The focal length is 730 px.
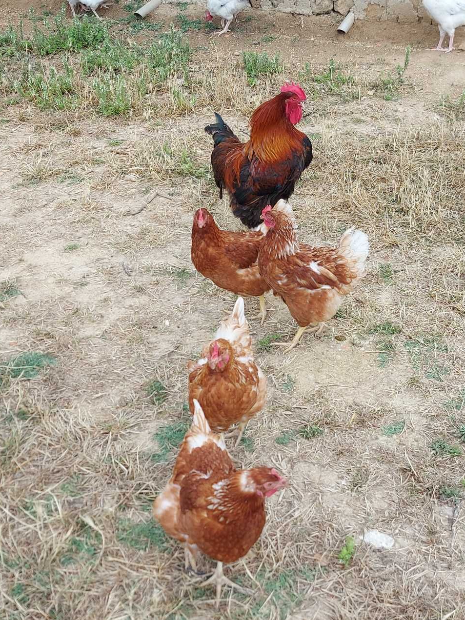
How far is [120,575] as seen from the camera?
2.65 meters

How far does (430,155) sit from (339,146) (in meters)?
0.73

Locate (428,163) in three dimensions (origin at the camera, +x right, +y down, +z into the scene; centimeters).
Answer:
(149, -111, 544)

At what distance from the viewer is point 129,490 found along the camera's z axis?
298 cm

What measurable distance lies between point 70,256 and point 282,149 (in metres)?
1.48

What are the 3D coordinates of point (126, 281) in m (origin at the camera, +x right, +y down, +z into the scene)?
(-0.62, -0.17, 4.33)

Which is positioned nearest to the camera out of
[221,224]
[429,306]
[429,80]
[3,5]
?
[429,306]

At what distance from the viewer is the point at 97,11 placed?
9.43 meters

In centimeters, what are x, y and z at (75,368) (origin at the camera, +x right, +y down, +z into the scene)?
(-78, 29, 367)

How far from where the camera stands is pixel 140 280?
14.2 feet

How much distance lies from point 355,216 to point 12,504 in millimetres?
2894

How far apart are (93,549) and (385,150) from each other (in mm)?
4044

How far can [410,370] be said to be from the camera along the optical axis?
356 centimetres

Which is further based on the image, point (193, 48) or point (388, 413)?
point (193, 48)

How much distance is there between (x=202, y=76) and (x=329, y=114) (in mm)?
1528

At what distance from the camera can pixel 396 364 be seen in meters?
3.60

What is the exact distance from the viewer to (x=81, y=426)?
10.8ft

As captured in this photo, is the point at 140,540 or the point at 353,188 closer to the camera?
the point at 140,540

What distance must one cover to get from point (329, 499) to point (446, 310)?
1.52 metres

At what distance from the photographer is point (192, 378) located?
10.1 ft

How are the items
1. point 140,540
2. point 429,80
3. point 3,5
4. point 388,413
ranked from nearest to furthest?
point 140,540 < point 388,413 < point 429,80 < point 3,5

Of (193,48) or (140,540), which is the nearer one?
(140,540)

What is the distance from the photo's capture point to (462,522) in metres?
2.79
